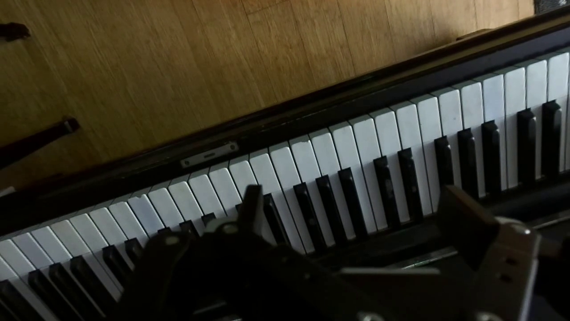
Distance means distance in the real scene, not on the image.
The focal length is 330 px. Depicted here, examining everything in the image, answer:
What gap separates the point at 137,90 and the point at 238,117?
79.3cm

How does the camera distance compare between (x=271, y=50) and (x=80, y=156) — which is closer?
(x=271, y=50)

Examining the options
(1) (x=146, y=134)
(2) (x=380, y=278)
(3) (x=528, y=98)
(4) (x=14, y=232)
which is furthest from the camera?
(1) (x=146, y=134)

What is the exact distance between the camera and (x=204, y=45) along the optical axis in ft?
3.37

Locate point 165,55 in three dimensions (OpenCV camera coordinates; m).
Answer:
(-0.383, -0.334, 1.032)

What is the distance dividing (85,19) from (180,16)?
0.28 m

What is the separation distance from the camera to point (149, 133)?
111.7 cm

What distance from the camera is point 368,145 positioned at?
359 mm

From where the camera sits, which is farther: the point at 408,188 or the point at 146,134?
the point at 146,134

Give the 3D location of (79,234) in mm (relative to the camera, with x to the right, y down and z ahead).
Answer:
(-237, 83, 373)

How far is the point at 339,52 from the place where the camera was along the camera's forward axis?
1.06 metres

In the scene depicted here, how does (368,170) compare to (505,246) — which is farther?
(368,170)

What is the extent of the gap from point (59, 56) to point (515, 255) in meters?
1.25

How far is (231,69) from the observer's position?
1.06 metres

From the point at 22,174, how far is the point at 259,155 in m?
1.19

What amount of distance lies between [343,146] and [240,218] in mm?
247

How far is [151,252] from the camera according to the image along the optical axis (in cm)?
10.1

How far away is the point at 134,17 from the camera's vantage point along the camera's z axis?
0.99 meters

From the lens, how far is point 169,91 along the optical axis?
1.07 m

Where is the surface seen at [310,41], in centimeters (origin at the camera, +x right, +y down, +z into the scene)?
(7.3, -38.3, 104.2)

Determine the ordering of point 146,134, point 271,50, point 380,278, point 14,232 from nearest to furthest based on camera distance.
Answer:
point 380,278, point 14,232, point 271,50, point 146,134

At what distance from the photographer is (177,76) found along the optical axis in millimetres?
1056

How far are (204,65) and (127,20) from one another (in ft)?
0.84
